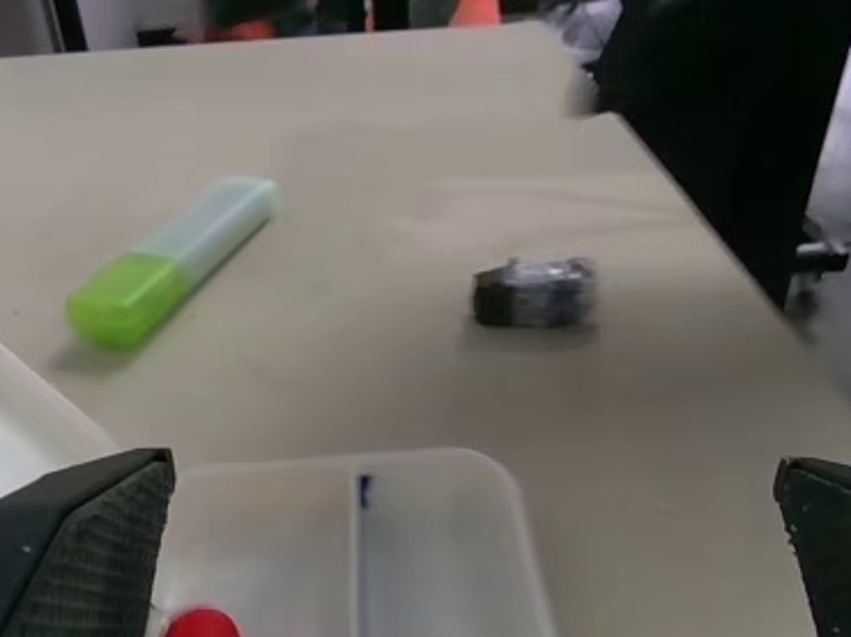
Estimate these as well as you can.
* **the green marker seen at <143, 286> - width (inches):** 0.9
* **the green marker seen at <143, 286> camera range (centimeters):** 28.8
